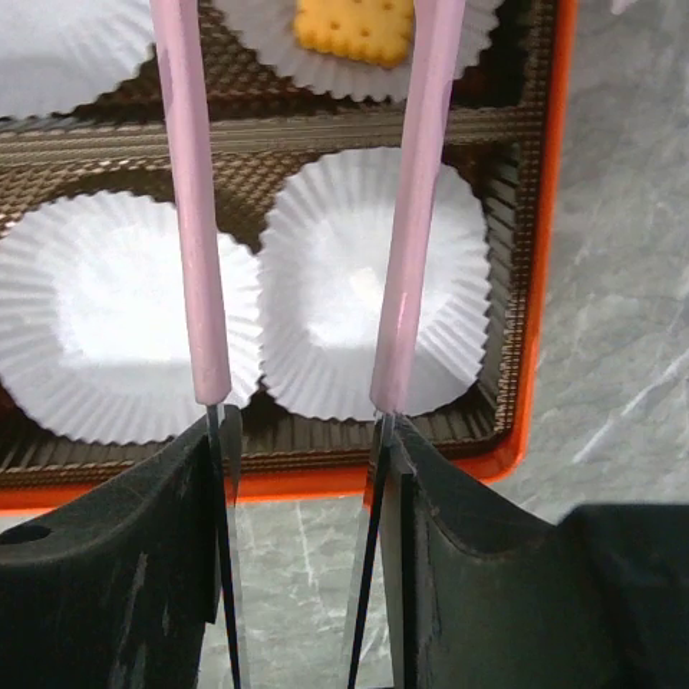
If this image were a map with north pointing down, which of the orange cookie located at [358, 29] or the pleated white paper cup located at [82, 316] would lie further north?
The pleated white paper cup
If the orange cookie located at [358, 29] tows the pleated white paper cup located at [82, 316] behind it, which way is the pair heading in the image, right or left?
Right
Someone faces the lens and wants the orange cookie located at [358, 29]. Starting from the pleated white paper cup located at [82, 316], which way should they reach, their right or left?
Left
